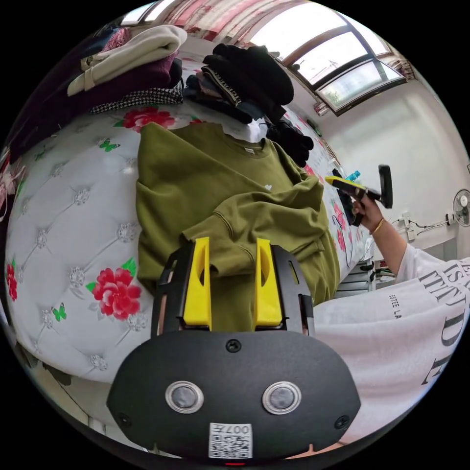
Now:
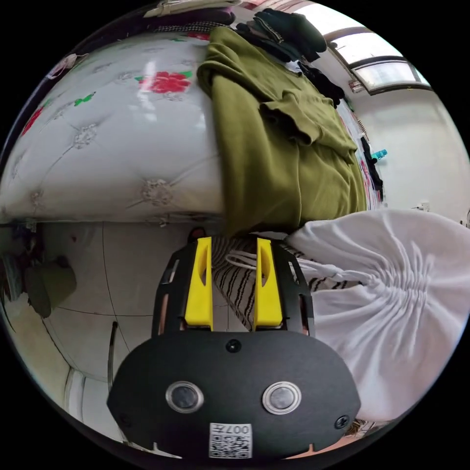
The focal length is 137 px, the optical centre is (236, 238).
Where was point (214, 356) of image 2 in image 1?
on the gripper
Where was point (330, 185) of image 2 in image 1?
hidden
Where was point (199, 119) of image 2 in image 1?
hidden
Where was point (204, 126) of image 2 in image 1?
hidden
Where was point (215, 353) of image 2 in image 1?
on the gripper
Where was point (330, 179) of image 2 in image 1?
hidden
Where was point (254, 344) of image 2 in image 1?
on the gripper
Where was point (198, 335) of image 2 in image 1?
on the gripper
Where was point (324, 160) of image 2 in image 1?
hidden
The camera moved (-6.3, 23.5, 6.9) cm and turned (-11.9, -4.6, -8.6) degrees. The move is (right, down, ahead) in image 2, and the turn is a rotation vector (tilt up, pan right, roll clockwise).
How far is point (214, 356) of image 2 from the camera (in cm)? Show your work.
In image 1: it moves with the camera, so can't triangulate
Estimated depth ~ 4.2 cm
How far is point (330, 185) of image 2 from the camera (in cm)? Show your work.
In image 1: hidden, so can't triangulate
Estimated depth ~ 22.9 cm
